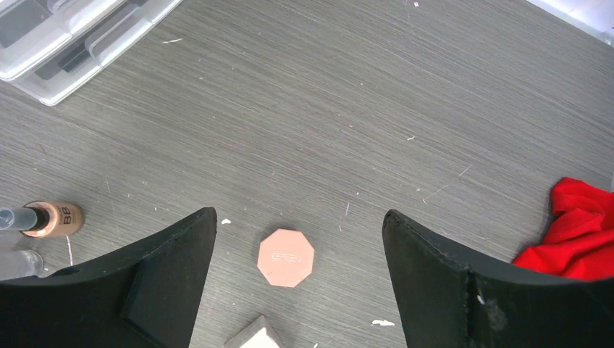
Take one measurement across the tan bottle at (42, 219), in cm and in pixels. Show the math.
Real span ~ 3.4 cm
Edge pixels: (42, 201), (42, 237)
Span in the image = 237 - 201 = 36 px
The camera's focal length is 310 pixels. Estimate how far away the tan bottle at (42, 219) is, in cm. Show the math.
Distance = focal length * real span / span in the image = 310 * 3.4 / 36 = 29.3 cm
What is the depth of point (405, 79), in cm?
44.9
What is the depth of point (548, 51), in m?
0.50
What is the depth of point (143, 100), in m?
0.38
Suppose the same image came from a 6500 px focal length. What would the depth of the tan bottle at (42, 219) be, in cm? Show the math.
Distance = focal length * real span / span in the image = 6500 * 3.4 / 36 = 613.9 cm
